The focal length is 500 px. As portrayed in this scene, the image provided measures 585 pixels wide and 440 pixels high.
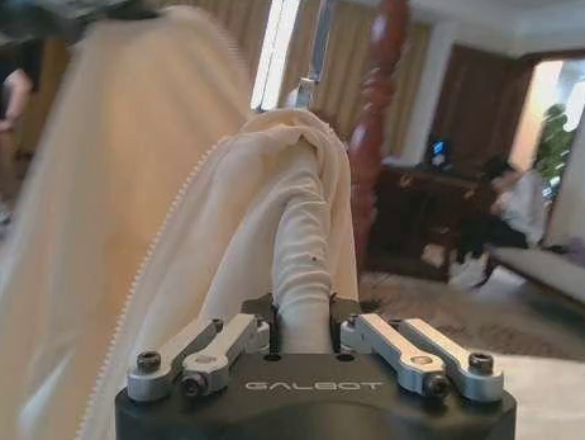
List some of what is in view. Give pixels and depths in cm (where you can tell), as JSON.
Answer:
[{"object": "hook", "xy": [324, 19]}, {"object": "clothes", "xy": [296, 230], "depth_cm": 20.1}]

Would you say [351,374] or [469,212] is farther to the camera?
[469,212]

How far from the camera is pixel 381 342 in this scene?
0.468 feet

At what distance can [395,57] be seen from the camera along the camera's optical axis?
0.964m

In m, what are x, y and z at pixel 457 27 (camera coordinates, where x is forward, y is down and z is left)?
(4.573, -1.790, -1.533)

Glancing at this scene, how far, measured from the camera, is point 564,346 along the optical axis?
2928mm

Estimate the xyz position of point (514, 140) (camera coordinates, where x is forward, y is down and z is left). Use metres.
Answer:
(4.726, -0.756, -2.097)

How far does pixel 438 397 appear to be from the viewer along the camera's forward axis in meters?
0.120

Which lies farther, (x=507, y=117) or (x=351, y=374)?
(x=507, y=117)

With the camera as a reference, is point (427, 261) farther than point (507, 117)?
No

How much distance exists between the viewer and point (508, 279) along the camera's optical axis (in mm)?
4197

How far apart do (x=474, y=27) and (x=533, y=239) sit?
2.171 m

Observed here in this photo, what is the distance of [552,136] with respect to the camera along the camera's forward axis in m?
4.344

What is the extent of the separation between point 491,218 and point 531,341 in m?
1.064

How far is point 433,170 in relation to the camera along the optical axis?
11.785 ft

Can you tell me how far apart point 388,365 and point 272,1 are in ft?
17.155

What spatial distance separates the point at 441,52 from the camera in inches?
186.48

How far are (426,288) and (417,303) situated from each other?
38.2 cm
